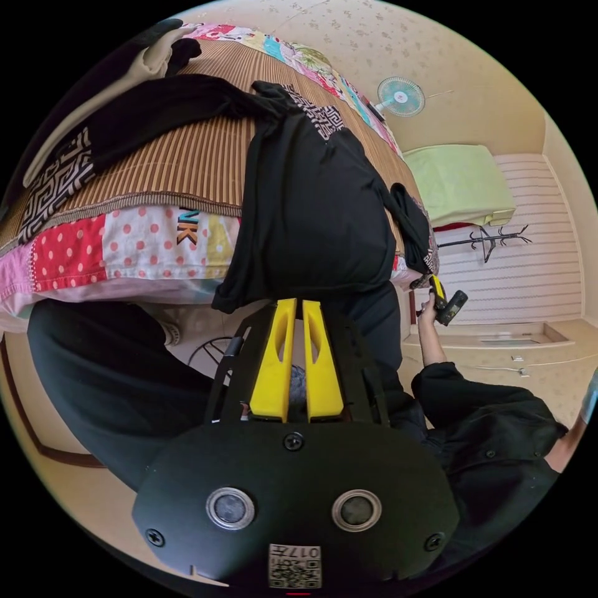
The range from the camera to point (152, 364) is 20.1 cm.
